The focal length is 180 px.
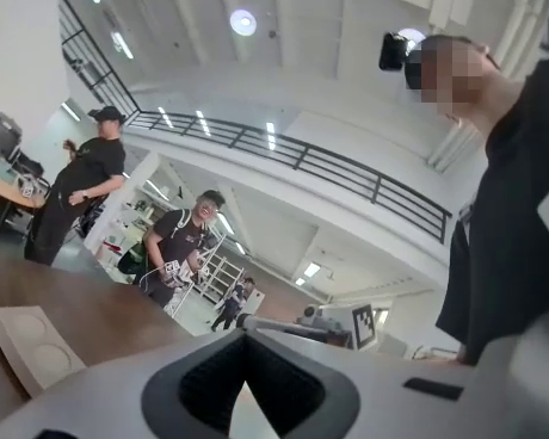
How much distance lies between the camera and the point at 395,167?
3.030 m

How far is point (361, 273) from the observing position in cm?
380.0

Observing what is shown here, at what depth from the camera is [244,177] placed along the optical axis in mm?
2590

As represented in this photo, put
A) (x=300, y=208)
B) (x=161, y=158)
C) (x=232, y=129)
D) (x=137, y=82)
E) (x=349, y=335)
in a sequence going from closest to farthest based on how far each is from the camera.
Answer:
1. (x=349, y=335)
2. (x=300, y=208)
3. (x=161, y=158)
4. (x=232, y=129)
5. (x=137, y=82)

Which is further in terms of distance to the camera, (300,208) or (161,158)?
(161,158)

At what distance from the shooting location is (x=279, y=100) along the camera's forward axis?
3989 mm

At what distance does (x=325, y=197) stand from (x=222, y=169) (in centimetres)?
154.4

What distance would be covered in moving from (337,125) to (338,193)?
1.996 meters

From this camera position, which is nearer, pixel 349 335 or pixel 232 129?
pixel 349 335

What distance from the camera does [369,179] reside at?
2.701 metres

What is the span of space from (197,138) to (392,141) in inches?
157.38

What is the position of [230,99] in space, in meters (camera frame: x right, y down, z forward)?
(-1.054, -3.275, 4.372)

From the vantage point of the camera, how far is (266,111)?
4.323 metres

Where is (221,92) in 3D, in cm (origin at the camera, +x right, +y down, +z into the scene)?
(-129.3, -348.6, 427.2)

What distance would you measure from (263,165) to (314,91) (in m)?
2.503

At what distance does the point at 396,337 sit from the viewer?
233.2 cm

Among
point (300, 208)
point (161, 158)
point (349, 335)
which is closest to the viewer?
point (349, 335)

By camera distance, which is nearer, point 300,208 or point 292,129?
point 300,208

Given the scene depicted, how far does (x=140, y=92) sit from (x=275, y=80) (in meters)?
5.140

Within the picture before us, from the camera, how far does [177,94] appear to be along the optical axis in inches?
183.53

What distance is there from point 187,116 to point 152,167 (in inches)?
63.28

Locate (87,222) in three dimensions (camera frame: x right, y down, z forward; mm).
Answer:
(-1589, -19, 1060)

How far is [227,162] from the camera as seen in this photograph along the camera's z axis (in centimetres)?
271.3
